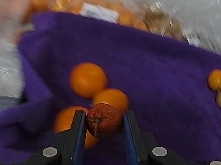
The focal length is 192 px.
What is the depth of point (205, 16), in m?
0.343
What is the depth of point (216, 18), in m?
0.351
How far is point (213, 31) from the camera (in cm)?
36.9
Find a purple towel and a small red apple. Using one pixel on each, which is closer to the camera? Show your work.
Purple towel: at (153, 66), depth ~ 27.6 cm
Small red apple: at (104, 120), depth ~ 10.7 cm
Depths: 10.7 < 27.6
Answer: small red apple
